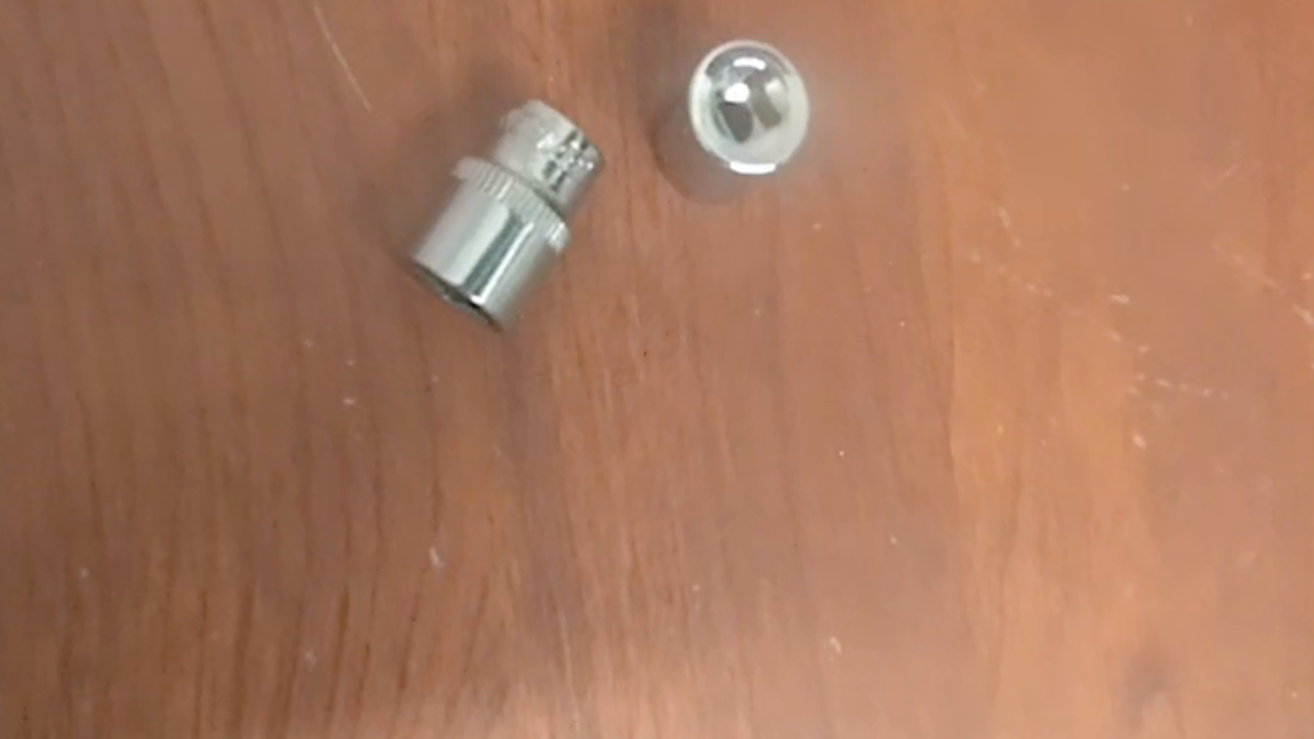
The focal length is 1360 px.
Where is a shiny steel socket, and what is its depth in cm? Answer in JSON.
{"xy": [490, 239], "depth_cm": 16.9}
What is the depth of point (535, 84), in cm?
18.9
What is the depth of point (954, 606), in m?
0.200
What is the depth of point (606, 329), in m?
0.188
